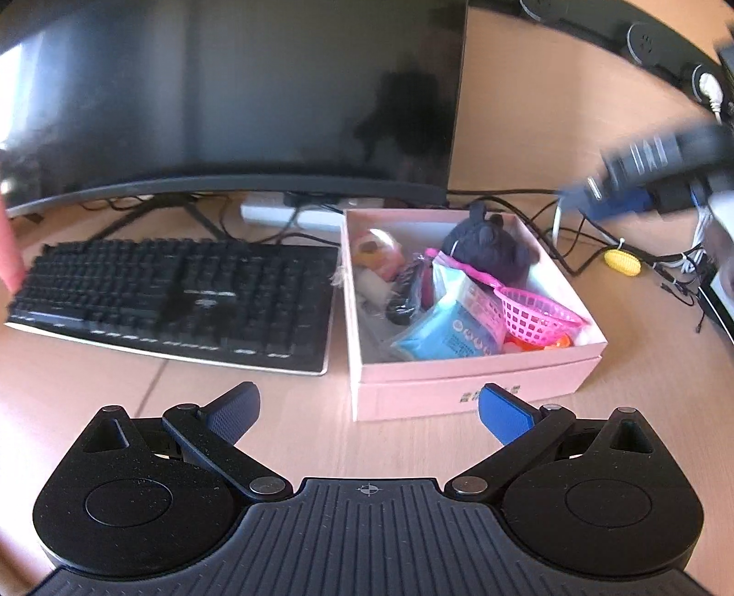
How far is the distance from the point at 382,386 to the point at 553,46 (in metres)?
0.430

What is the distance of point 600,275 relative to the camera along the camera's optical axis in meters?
0.404

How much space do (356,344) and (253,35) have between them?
0.289 m

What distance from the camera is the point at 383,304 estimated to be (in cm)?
28.8

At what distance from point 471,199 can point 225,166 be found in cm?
31.5

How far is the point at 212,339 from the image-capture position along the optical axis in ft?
0.852

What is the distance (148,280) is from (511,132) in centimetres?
45.4

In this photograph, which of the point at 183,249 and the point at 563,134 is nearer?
the point at 183,249

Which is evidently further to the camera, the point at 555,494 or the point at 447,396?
the point at 447,396

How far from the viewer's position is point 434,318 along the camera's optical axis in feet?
0.801

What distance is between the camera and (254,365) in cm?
26.3

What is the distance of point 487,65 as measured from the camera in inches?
12.56

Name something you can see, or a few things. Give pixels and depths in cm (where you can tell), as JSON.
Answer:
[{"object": "blue packet", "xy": [450, 330], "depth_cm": 24.1}, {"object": "pink mesh basket", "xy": [536, 312]}, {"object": "pink box", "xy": [477, 385]}, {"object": "dark plush toy", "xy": [491, 242], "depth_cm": 30.9}, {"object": "white power strip", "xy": [268, 212], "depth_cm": 42.3}, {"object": "keyboard", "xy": [179, 298], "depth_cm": 28.1}]

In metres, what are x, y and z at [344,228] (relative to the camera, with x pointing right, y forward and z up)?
(-0.021, 0.317, 0.071)

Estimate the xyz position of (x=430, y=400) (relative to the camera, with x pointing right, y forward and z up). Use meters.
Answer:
(0.045, 0.237, -0.069)

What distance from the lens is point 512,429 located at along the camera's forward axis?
105 millimetres

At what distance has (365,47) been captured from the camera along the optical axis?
0.773 feet

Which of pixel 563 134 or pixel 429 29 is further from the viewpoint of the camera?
pixel 563 134
